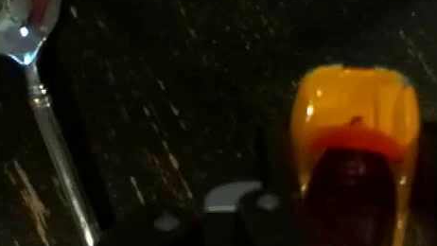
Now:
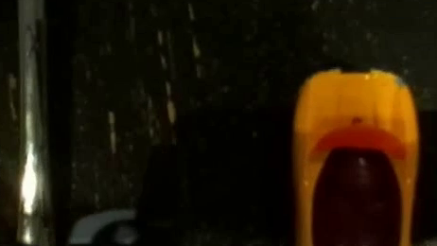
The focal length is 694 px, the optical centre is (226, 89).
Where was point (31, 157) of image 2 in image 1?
[87, 229]
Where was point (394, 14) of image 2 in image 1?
[307, 31]
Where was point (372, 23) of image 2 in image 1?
[293, 43]
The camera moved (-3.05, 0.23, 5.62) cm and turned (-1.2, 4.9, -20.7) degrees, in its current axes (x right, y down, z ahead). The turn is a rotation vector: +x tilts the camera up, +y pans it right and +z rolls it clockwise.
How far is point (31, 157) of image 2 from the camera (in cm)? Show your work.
Same point in image 1: (87, 229)
Lens distortion: small
Without the rotation = (87, 229) rotated by (1.2, -4.9, 20.7) degrees = (-13, 147)
Disparity in x = -13 - 31 = -44 px
Pixels from centre = -13 - 226 = -239 px
Depth = (focal length · move right - pixels from centre · move ahead) / disparity = (694 · (-3.05) - (-239) · 5.62) / (-44) = (-2116.7 - (-1343.18)) / (-44) = -773.52 / (-44) = 17.6 cm
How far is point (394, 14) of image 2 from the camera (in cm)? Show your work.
Same point in image 1: (307, 31)
Lens distortion: small
Without the rotation = (307, 31) rotated by (1.2, -4.9, 20.7) degrees = (266, 39)
Disparity in x = 266 - 394 = -128 px
Pixels from centre = 266 - 226 = 40 px
Depth = (focal length · move right - pixels from centre · move ahead) / disparity = (694 · (-3.05) - 40 · 5.62) / (-128) = (-2116.7 - 224.8) / (-128) = -2341.5 / (-128) = 18.3 cm
